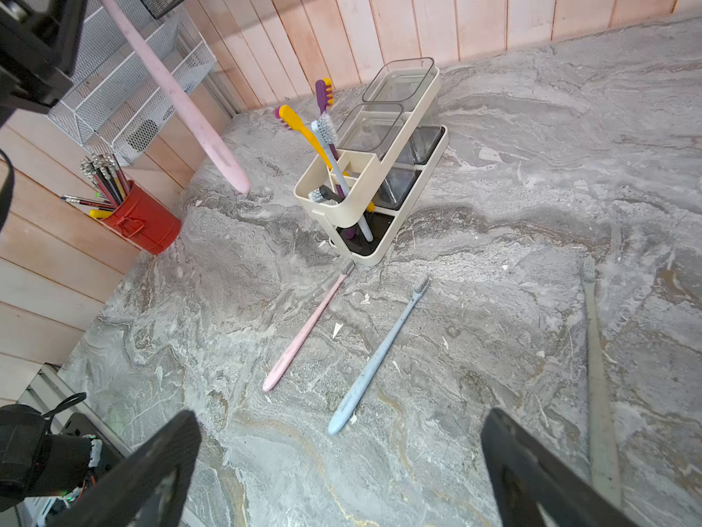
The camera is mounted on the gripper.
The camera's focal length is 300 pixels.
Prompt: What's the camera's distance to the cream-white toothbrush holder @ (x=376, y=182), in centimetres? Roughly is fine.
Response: 33 cm

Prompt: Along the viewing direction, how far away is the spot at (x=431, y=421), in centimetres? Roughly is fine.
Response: 28 cm

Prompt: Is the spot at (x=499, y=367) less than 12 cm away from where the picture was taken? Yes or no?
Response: no

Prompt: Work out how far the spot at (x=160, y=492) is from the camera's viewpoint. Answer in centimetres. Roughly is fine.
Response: 7 cm

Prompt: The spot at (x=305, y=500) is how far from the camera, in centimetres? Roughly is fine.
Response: 29 cm

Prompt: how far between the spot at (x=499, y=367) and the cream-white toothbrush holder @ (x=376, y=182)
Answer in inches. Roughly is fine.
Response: 8 in

